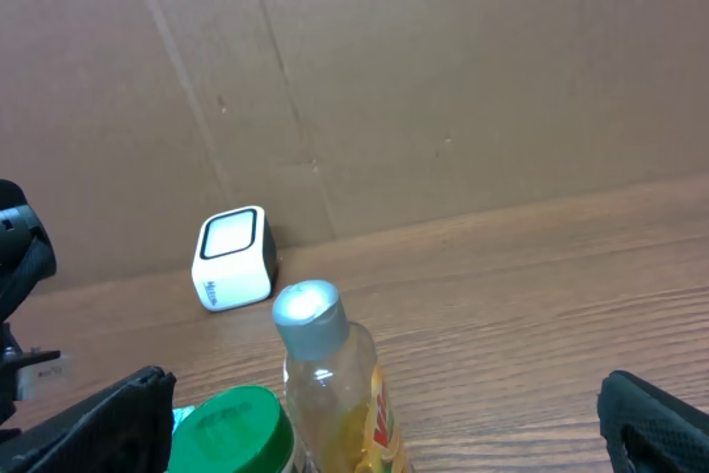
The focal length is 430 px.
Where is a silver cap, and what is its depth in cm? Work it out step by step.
Position in the image: (309, 313)
Opposite edges: (298, 283), (323, 357)
Apparent size = √((323 − 298)² + (357 − 283)²) = 78 px
True size ≈ 3.5 cm
Depth = focal length × true size / apparent size = 430 × 3.5 / 78 = 19.3 cm
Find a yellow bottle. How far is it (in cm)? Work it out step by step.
Position in the image: (338, 392)
Opposite edges: (286, 398), (380, 369)
Apparent size = √((380 − 286)² + (398 − 369)²) = 98 px
True size ≈ 4.6 cm
Depth = focal length × true size / apparent size = 430 × 4.6 / 98 = 20.2 cm
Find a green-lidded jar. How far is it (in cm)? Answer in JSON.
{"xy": [235, 435], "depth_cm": 23.4}
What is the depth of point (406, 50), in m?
0.539
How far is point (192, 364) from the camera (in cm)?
44.6
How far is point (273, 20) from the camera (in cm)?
53.4
